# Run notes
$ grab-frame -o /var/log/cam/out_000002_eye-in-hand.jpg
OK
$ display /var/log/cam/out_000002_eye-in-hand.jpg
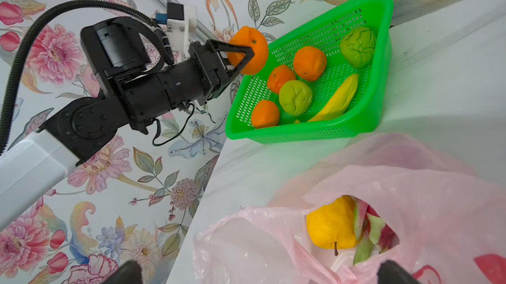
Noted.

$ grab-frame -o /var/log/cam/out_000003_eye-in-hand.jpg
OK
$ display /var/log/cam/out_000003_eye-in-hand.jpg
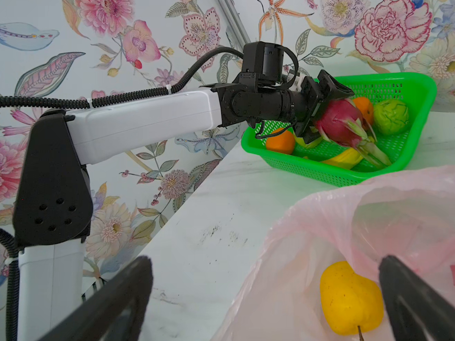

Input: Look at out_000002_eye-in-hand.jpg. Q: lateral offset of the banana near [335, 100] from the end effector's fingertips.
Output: Right by 6.0 inches.
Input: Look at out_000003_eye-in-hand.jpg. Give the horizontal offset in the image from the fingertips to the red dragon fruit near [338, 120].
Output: Right by 5.5 inches.
